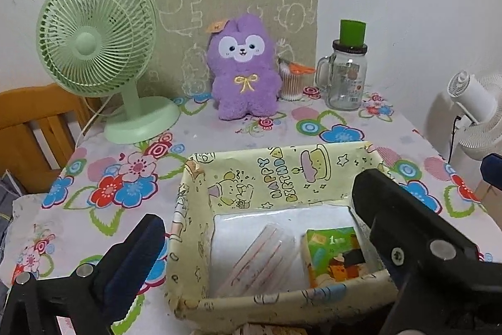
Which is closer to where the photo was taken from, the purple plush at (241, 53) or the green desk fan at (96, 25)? The green desk fan is the nearer one.
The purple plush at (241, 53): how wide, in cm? I'd say 12.2 centimetres.
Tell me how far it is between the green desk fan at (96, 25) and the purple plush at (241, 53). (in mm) Roughly 273 millimetres.
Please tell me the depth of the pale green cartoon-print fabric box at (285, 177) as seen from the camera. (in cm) I'd estimate 26.8 centimetres.
